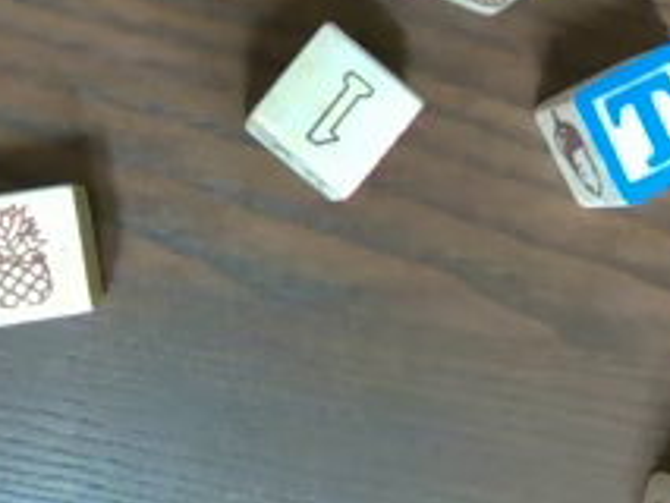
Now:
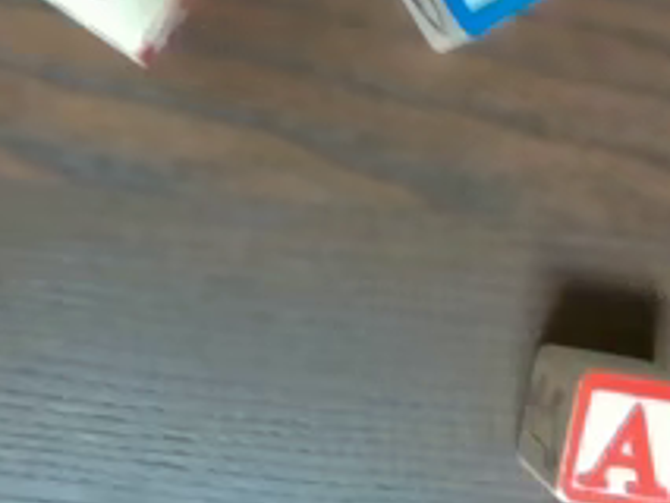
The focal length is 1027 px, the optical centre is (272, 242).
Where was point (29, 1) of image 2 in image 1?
[237, 136]
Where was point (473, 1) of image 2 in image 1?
[632, 174]
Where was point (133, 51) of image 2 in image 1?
[334, 191]
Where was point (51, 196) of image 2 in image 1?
[238, 306]
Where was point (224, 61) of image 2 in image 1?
[399, 200]
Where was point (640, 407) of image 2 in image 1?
out of view
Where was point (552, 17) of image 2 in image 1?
out of view
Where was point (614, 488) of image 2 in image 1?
out of view
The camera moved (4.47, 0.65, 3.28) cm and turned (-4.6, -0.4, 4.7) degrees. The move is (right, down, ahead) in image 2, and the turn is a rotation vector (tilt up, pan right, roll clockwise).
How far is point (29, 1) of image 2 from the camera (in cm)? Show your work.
Match in image 1: (237, 136)
Lens distortion: small
Corrected for the turn = (237, 136) rotated by (4.6, 0.4, -4.7) degrees = (232, 55)
Parallax in x = 232 - 29 = 203 px
Pixels from centre = 232 - 272 = -40 px
Depth = (focal length · move right - pixels from centre · move ahead) / parallax = (1027 · 4.47 - (-40) · 3.28) / 203 = (4590.69 - (-131.2)) / 203 = 4721.89 / 203 = 23.3 cm
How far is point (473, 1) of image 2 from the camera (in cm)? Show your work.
Match in image 1: (632, 174)
Lens distortion: small
Corrected for the turn = (632, 174) rotated by (4.6, 0.4, -4.7) degrees = (633, 60)
Parallax in x = 633 - 473 = 160 px
Pixels from centre = 633 - 272 = 361 px
Depth = (focal length · move right - pixels from centre · move ahead) / parallax = (1027 · 4.47 - 361 · 3.28) / 160 = (4590.69 - 1184.08) / 160 = 3406.61 / 160 = 21.3 cm
